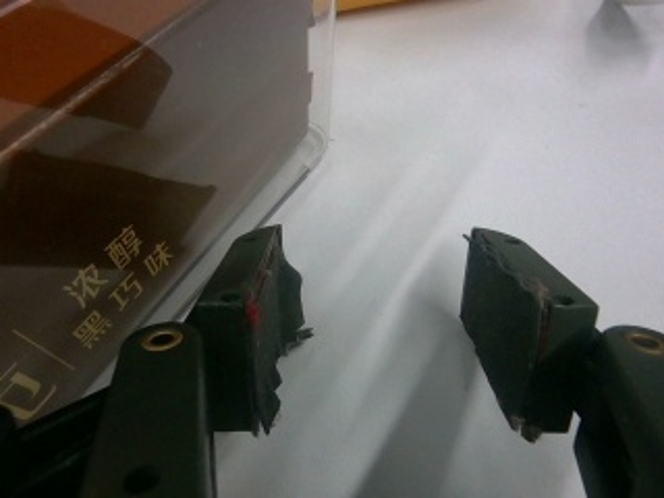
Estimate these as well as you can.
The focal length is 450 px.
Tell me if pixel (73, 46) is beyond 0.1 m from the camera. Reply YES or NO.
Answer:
NO.
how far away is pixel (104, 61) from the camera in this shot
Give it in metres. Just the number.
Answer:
0.061
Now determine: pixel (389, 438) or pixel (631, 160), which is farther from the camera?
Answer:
pixel (631, 160)
